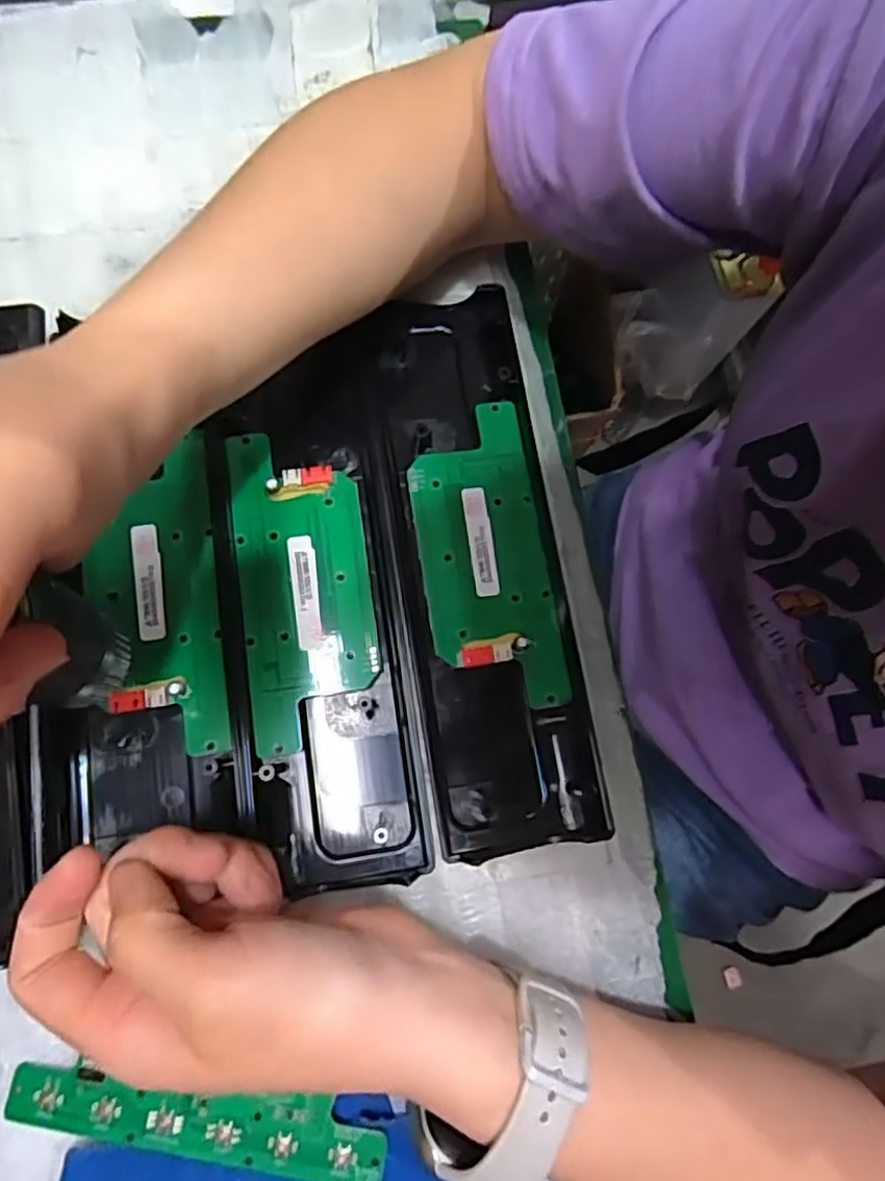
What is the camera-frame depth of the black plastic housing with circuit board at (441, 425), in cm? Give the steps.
Edges: (408, 304), (521, 852)
Real size across the line of sight: about 24.6 cm
Size in the image = sqrt((521 - 408)^2 + (852 - 304)^2) = 560 px
Focal length: about 680 px
Distance = focal length * real size / size in the image = 680 * 24.6 / 560 = 29.9 cm
